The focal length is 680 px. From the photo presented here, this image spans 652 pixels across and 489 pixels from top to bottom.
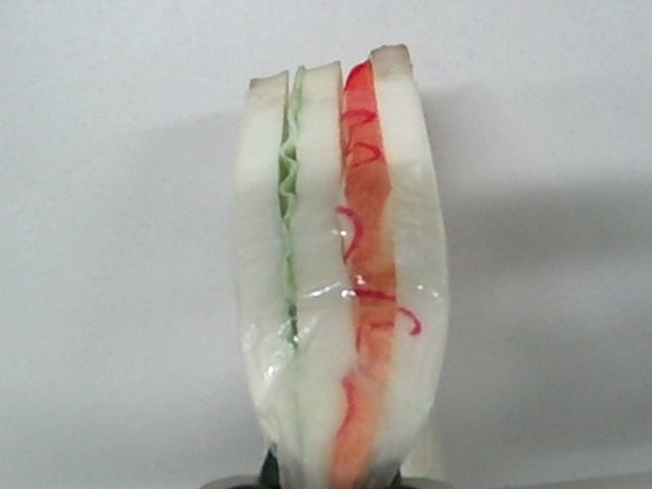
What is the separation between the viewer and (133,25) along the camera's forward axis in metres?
0.255

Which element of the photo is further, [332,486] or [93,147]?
[93,147]

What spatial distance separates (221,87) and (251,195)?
4.72 inches

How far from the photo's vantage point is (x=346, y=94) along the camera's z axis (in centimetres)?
16.6

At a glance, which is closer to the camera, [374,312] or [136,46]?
[374,312]

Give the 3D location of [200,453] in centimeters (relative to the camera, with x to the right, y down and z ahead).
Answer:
(-5.2, 8.9, 29.5)

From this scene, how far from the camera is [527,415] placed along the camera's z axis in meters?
0.279

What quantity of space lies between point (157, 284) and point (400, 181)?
158 millimetres

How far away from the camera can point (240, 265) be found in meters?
0.145

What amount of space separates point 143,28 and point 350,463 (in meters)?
0.187

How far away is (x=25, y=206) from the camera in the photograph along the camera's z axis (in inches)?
10.82

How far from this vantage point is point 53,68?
0.261m

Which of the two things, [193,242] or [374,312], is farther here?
[193,242]

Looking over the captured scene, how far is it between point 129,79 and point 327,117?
12.7 cm

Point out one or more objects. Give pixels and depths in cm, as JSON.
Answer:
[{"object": "sandwich", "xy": [339, 326], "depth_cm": 13.8}]

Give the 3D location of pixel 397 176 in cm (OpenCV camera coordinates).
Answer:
(1.6, -1.5, 14.8)

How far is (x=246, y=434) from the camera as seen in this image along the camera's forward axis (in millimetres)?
291

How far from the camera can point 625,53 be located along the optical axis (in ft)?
0.792
